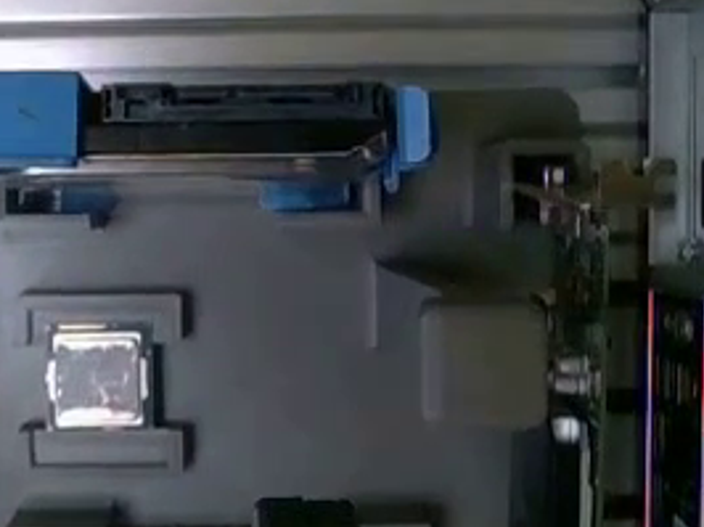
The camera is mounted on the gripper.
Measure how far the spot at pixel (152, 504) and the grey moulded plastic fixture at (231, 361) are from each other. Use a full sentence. The direct distance between the spot at pixel (152, 504) and the grey moulded plastic fixture at (231, 361) works out to 5.9 cm.
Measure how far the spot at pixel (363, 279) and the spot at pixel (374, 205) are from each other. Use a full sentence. The direct distance between the spot at pixel (363, 279) and the spot at pixel (374, 205) works out to 4.6 cm.
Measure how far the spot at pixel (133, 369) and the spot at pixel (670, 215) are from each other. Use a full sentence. The direct distance between the spot at pixel (133, 369) and the spot at pixel (670, 215) works out to 19.7 cm.
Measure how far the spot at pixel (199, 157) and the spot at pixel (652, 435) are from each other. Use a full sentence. The direct distance between the spot at pixel (199, 157) and the spot at pixel (652, 435) works out to 22.9 cm.
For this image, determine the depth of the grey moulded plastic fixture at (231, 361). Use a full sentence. The range from the camera to the grey moulded plastic fixture at (231, 361) is 37.3 cm.
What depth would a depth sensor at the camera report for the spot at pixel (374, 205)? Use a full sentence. The camera sees the spot at pixel (374, 205) at a depth of 33.8 cm.
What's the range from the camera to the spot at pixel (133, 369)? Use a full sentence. From the lens, the spot at pixel (133, 369) is about 35.6 cm away.
